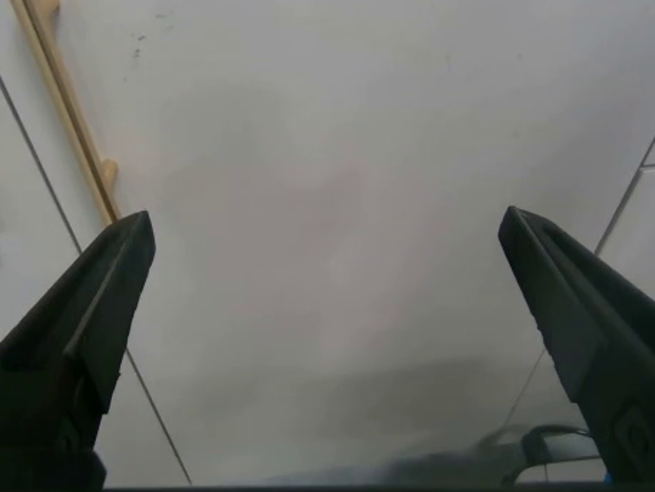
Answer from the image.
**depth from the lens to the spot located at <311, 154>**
312mm

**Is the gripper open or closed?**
It is open.

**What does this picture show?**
Two dark gripper fingers sit on either side of a plain, pale grey-white surface with thin dark lines, with a light wood-coloured strip at the upper left and a dark, curved object at the lower right.

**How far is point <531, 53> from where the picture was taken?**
289mm

